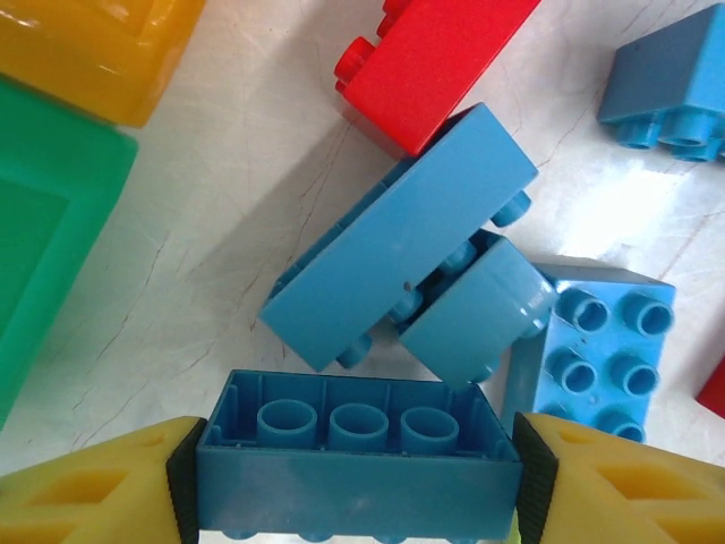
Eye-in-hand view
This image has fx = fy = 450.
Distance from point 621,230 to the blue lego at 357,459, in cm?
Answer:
9.9 cm
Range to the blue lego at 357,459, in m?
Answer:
0.081 m
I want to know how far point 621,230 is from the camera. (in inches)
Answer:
4.9 in
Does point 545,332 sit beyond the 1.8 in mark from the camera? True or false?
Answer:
true
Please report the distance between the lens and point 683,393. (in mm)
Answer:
137 mm
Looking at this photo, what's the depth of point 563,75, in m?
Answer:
0.116 m
